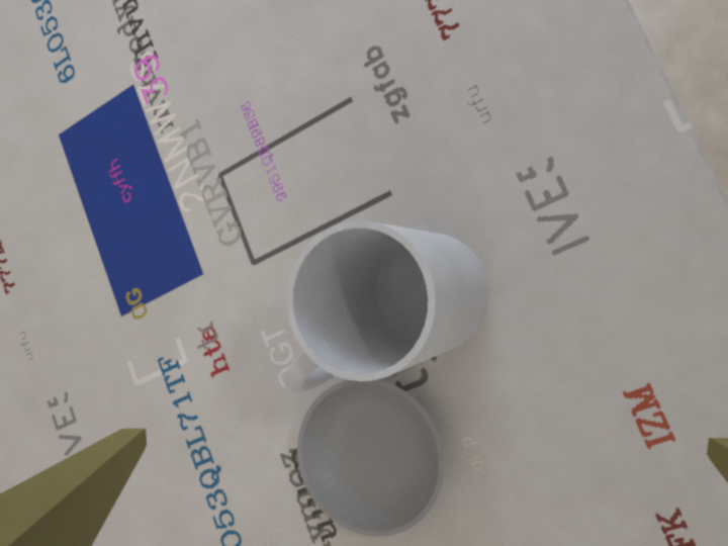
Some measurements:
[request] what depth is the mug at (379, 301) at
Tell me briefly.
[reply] About 39.2 centimetres.
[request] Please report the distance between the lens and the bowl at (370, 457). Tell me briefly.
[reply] That's 39.5 centimetres.
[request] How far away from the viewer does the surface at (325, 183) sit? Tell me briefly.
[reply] 40.9 centimetres, roughly.
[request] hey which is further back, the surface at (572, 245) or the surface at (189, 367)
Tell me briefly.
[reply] That's the surface at (189, 367).
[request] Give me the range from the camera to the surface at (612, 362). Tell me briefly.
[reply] Close to 34.9 centimetres.
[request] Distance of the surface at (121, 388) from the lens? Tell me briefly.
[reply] I'd say 46.7 centimetres.
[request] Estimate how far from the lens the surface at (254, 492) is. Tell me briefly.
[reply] I'd estimate 42.8 centimetres.
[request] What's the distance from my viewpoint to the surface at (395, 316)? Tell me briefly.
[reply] Depth: 38.8 centimetres.
